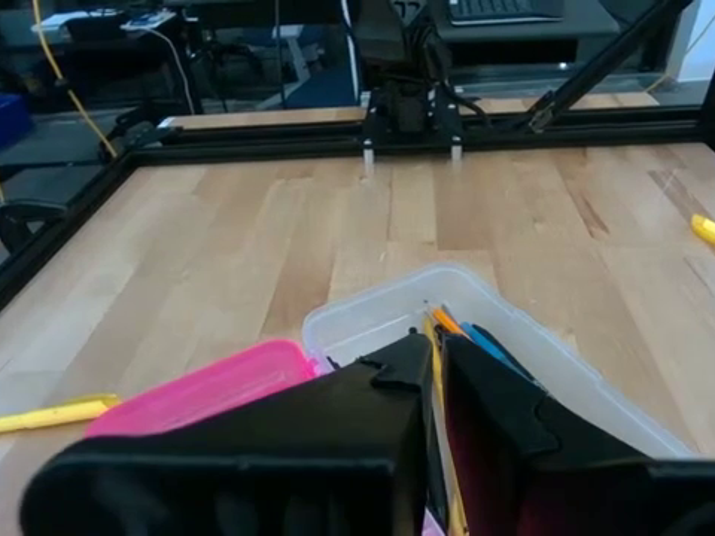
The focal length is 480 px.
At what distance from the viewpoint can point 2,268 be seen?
46.0 centimetres

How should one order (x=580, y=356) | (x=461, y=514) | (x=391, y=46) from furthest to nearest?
(x=391, y=46), (x=580, y=356), (x=461, y=514)

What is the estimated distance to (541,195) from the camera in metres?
0.501

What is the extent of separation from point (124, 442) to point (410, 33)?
1.788 feet

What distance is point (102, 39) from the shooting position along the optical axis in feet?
5.814

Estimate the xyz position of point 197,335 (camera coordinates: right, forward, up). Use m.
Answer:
(-0.125, 0.382, -0.053)

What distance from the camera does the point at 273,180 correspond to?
23.07 inches

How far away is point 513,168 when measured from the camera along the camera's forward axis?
1.823ft

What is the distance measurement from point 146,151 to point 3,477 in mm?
458

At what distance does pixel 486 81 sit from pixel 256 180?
0.512m

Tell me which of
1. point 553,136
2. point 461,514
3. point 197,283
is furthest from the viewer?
point 553,136

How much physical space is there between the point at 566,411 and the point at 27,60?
240.7 centimetres

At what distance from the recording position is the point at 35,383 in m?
0.358

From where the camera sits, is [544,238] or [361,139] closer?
[544,238]

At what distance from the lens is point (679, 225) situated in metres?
0.436

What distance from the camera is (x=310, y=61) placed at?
92.26 inches

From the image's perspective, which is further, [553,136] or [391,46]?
[553,136]

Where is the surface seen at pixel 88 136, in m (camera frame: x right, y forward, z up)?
(-1.844, 3.381, 0.905)

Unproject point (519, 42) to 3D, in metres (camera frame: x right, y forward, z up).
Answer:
(0.280, 0.822, 0.390)

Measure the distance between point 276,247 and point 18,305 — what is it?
0.754 feet

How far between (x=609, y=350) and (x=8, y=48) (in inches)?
92.30

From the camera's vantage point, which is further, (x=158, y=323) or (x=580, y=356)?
(x=158, y=323)

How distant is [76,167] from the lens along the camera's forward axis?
297.4 centimetres
